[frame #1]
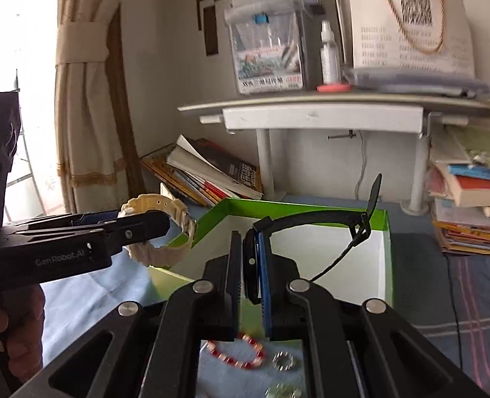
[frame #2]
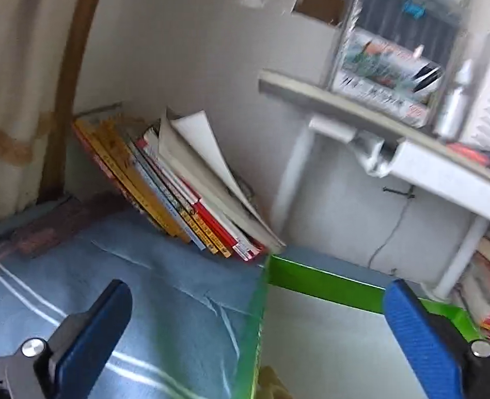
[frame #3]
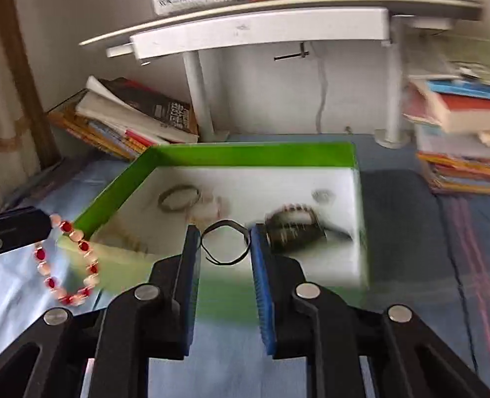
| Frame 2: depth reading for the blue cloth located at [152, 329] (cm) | 26.6 |
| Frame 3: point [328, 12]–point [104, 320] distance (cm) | 24.9 |
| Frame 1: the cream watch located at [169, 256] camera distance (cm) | 16.9 |
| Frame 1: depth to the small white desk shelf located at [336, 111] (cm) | 24.3 |
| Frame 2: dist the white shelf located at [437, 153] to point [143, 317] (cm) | 29.2 |
